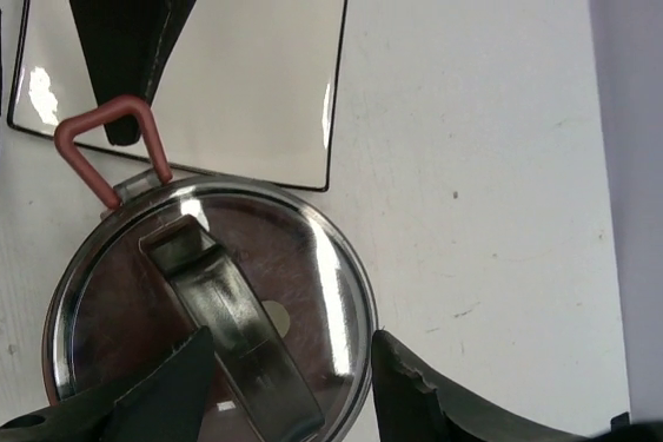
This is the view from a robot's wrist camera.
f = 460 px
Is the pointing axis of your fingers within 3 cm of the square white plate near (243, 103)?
no

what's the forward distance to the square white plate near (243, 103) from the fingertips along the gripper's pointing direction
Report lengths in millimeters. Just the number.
243

